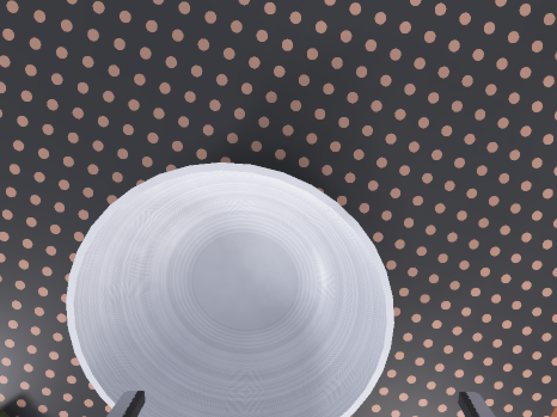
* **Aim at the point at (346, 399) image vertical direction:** Down
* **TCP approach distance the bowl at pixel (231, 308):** 8.3 cm
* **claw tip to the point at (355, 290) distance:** 7.0 cm
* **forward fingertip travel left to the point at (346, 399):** 4.5 cm
